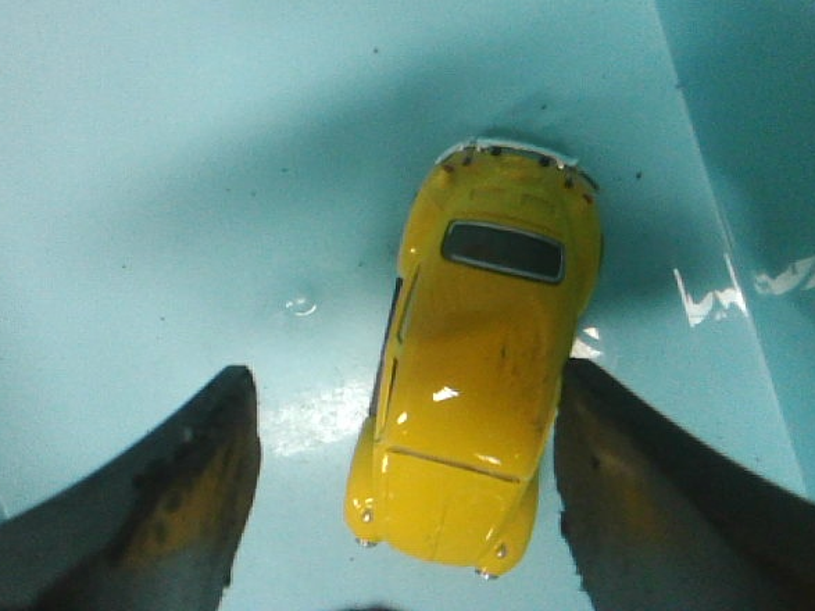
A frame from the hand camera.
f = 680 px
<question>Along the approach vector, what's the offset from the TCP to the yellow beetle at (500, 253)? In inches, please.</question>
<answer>1.2 inches</answer>
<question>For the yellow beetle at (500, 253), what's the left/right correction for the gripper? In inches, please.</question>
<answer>Right 0.8 inches</answer>
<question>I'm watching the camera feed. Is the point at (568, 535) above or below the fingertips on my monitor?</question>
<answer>Below</answer>
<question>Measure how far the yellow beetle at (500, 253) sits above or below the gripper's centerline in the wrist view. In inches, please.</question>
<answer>Up 0.9 inches</answer>
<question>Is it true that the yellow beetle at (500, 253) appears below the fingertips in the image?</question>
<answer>No</answer>
